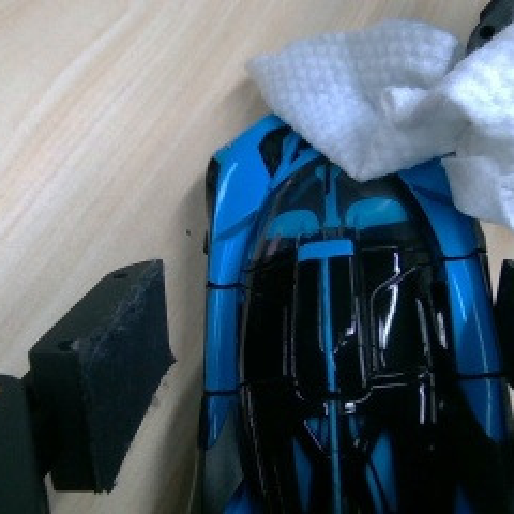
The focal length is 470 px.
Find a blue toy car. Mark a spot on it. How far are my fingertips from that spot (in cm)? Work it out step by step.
Where the fingertips would meet: at (331, 283), depth ≈ 11.2 cm
Blue toy car: at (356, 422), depth ≈ 7.7 cm
Ahead = object depth − fingertip depth = 7.7 − 11.2 = -3.5 cm
Right of the fingertips ≈ 0.1 cm
Down from the fingertips ≈ 2.1 cm
Total distance = √(ahead² + right² + down²) = √((-3.5)² + 0.1² + 2.1²) = 4.1 cm
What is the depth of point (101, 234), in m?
0.132
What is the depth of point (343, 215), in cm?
9.4
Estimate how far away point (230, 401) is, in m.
0.087
